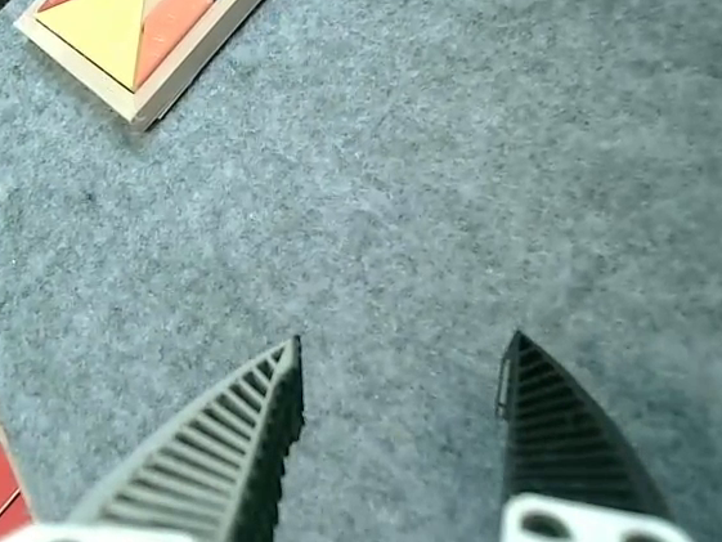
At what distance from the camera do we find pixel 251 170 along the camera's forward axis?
0.220 meters

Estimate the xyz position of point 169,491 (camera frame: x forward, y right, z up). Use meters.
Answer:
(0.085, -0.028, -0.032)

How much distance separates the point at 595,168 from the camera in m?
0.171

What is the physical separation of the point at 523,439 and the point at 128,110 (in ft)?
0.701

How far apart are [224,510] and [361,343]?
0.101 metres

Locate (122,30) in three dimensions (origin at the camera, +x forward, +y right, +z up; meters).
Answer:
(0.257, -0.106, 0.107)

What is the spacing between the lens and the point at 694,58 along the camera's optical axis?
171mm

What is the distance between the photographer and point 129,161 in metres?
0.245

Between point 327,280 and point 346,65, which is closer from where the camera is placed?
point 327,280

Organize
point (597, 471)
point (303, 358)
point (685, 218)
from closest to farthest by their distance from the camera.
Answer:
point (597, 471) < point (685, 218) < point (303, 358)

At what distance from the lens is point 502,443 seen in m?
0.156

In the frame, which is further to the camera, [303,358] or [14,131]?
[14,131]

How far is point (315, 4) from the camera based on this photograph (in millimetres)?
236

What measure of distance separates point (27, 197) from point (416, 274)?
187mm

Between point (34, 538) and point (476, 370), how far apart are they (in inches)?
4.62

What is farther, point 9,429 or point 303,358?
point 9,429

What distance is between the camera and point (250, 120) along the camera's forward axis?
0.748 ft

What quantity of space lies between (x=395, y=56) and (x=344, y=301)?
0.094 m

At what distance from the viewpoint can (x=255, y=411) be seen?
0.335 ft

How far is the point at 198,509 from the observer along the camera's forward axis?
3.22 inches

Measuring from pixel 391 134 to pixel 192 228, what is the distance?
84 mm

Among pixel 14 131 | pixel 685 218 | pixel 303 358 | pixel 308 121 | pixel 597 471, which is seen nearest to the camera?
pixel 597 471

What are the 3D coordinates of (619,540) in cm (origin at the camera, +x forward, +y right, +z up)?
(7.2, 3.1, -3.3)
